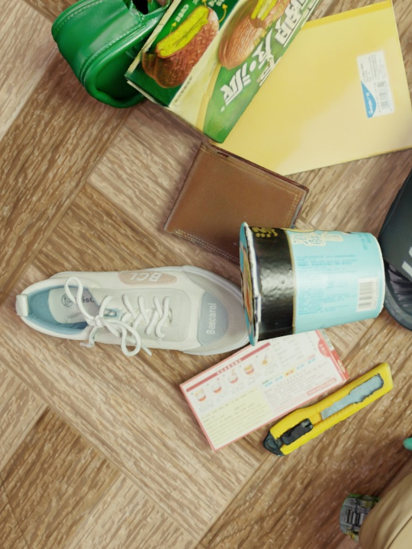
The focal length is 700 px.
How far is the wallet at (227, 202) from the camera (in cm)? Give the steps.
Edge pixels: (186, 176), (294, 225)
Real size across the view ~ 11.7 cm
Apparent size = sqrt((294 - 186)**2 + (225 - 176)**2) = 119 px
Distance from the camera = focal length * real size / apparent size = 700 * 11.7 / 119 = 68.8 cm
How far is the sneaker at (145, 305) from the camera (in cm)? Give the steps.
Edge pixels: (16, 313), (244, 308)
Real size across the view ~ 22.6 cm
Apparent size = sqrt((244 - 16)**2 + (313 - 308)**2) = 228 px
Distance from the camera = focal length * real size / apparent size = 700 * 22.6 / 228 = 69.4 cm
